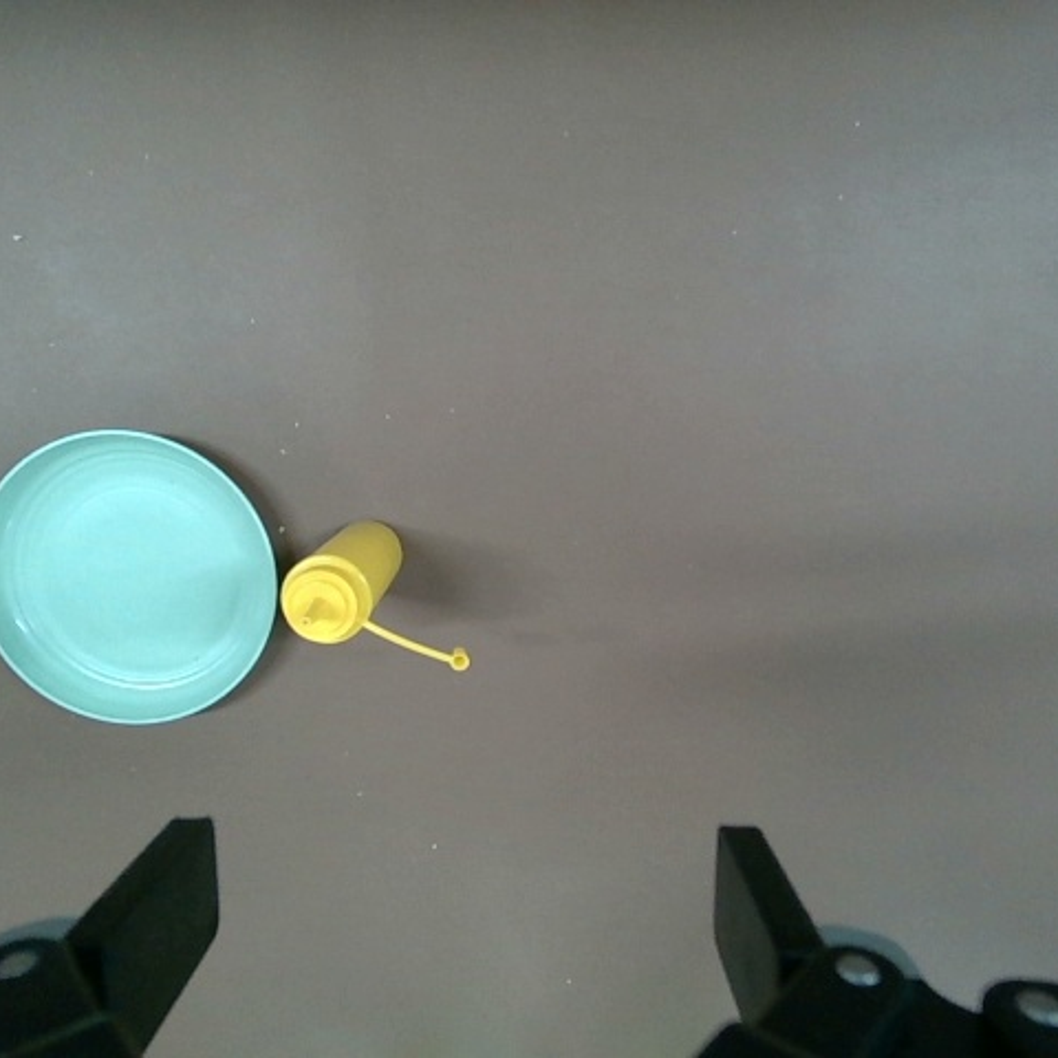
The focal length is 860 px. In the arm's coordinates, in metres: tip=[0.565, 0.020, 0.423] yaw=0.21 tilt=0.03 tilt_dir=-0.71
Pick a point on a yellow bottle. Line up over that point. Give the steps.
Yellow bottle: pixel (331, 594)
Spot straight below the gripper: (496, 533)
Offset right in the image ≈ -0.082 m
Offset up in the image ≈ -0.008 m
Image right, in the arm's axes = (cos(yaw), sin(yaw)) = (cos(0.21), sin(0.21)) = (0.978, 0.208)
Image up, in the arm's axes = (-sin(yaw), cos(yaw)) = (-0.208, 0.978)
Move = offset right · image right + offset up · image up = -0.082 · (0.978, 0.208) + (-0.008) · (-0.208, 0.978) = (-0.079, -0.025) m
New position = tip + move = (0.565, 0.020) + (-0.079, -0.025) = (0.486, -0.005) m
Distance to move = √((-0.079)² + (-0.025)²) = 0.083 m
Lined up already (within 0.02 m)? 0.083 ≥ 0.02, so no
